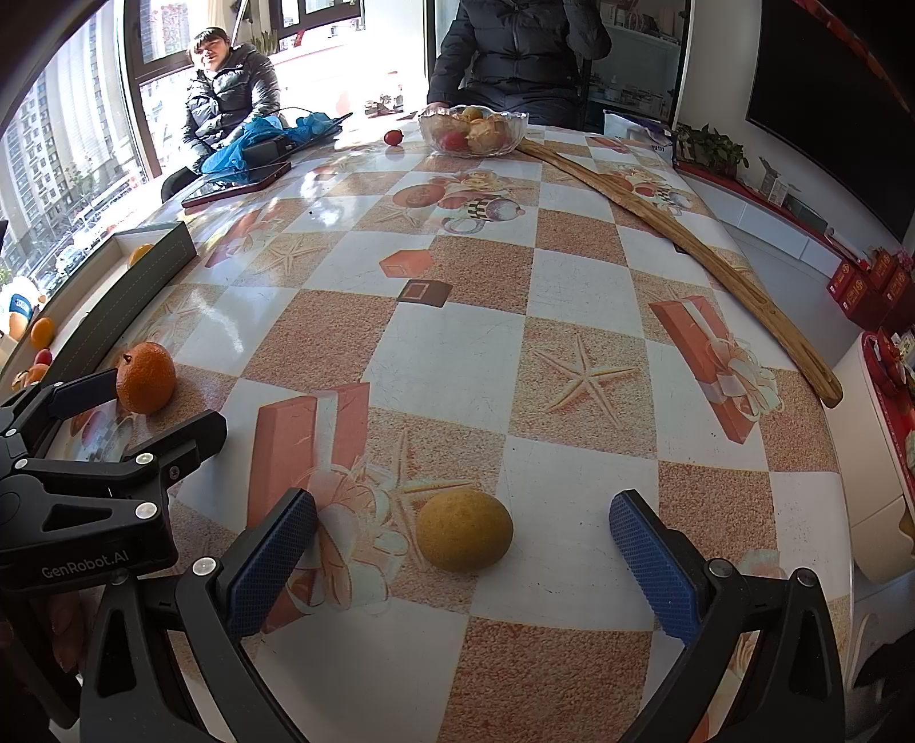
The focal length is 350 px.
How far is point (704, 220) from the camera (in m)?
0.245
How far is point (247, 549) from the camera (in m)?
0.070
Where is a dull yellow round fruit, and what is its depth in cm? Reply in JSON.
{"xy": [463, 530], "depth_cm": 8.9}
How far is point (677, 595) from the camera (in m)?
0.060
